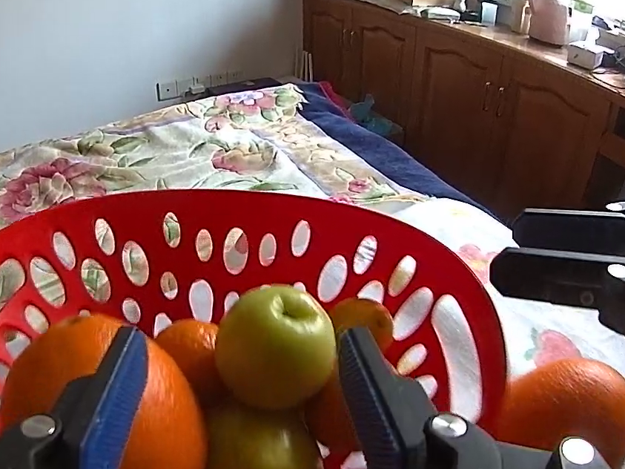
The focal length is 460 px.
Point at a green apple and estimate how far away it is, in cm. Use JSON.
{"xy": [274, 348], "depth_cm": 16.1}
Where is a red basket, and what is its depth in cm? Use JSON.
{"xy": [463, 277], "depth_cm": 18.4}
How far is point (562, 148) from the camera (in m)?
1.077
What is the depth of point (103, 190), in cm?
97.8
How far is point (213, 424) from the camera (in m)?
0.177
